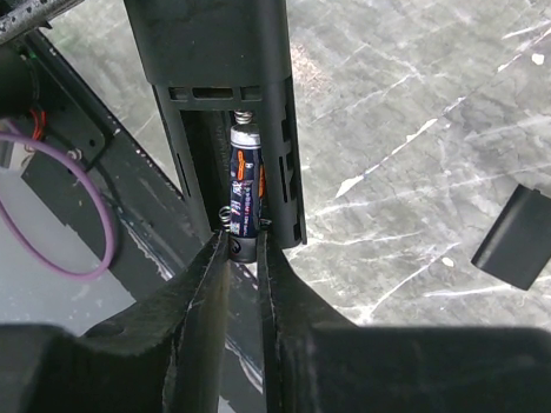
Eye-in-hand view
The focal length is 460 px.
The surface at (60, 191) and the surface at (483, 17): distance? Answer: 0.373 m
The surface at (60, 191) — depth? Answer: 0.427 m
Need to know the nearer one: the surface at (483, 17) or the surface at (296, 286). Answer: the surface at (296, 286)
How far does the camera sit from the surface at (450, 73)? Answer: 0.287 m
